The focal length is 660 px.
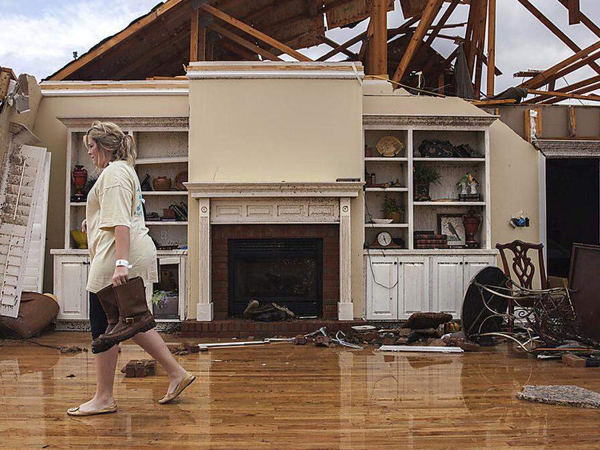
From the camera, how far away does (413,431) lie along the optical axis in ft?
9.96

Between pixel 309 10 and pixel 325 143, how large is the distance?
415cm

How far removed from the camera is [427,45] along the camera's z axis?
1122cm

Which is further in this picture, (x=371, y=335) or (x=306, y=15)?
(x=306, y=15)

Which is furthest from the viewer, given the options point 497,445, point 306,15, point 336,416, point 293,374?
point 306,15

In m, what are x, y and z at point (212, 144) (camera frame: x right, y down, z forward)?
(-0.88, -0.81, 6.63)

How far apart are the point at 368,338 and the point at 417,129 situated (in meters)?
2.45

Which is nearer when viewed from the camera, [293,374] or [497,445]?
[497,445]

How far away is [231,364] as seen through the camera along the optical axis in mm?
4852

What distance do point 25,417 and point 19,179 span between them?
350 centimetres

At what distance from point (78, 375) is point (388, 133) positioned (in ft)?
14.5

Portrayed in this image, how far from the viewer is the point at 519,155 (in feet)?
24.7

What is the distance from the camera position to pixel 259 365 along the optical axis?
4784 mm

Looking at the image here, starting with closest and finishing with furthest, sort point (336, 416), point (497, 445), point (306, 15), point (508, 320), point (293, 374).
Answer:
1. point (497, 445)
2. point (336, 416)
3. point (293, 374)
4. point (508, 320)
5. point (306, 15)

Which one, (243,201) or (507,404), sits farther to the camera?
(243,201)

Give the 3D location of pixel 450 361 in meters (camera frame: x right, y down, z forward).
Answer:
(1.13, 1.03, 4.94)

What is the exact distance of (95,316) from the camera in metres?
3.29

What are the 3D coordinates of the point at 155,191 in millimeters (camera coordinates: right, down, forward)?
(-1565, -362, 7173)

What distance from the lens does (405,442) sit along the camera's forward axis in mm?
2866

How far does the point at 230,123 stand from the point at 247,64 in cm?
63

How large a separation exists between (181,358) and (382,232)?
2.98 metres

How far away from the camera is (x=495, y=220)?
7443 millimetres

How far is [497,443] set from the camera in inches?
112
